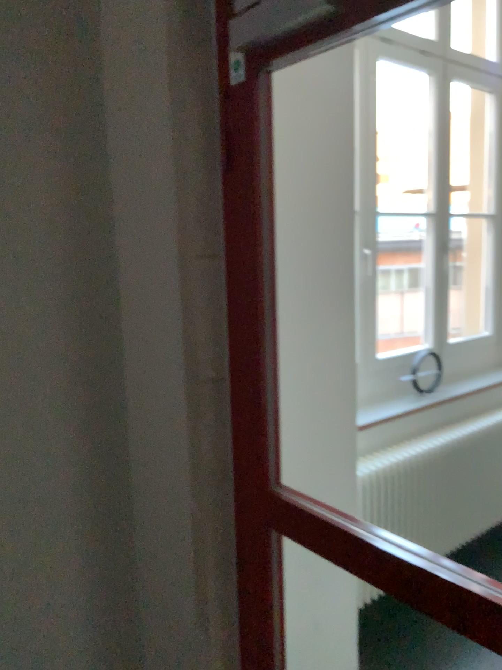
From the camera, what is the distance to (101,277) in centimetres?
170

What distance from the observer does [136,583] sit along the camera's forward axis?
6.13 ft

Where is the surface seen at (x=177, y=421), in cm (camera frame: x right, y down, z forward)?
(-20, 25, 153)

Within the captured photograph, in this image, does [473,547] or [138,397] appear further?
[473,547]

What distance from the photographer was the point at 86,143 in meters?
1.64

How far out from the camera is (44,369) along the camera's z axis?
161cm

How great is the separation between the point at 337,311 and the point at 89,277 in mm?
782

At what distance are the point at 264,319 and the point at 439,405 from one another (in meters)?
1.96

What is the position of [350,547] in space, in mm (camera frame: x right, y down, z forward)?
(202, 441, 1134)

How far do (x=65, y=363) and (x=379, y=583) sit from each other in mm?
1043

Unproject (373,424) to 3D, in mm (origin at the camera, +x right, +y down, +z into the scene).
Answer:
(579, 450, 2637)

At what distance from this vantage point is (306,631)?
1.87 m

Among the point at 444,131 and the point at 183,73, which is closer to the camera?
the point at 183,73

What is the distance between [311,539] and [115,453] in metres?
0.78

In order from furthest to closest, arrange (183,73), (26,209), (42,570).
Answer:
(42,570) → (26,209) → (183,73)

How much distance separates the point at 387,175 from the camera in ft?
13.7

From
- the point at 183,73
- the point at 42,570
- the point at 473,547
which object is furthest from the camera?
the point at 473,547

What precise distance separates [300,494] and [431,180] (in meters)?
2.28

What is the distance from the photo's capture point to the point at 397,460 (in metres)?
2.49

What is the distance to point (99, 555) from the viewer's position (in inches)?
69.9

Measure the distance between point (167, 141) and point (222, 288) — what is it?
1.24 ft

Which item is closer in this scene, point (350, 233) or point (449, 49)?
point (350, 233)

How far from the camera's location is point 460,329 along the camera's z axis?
3785 mm
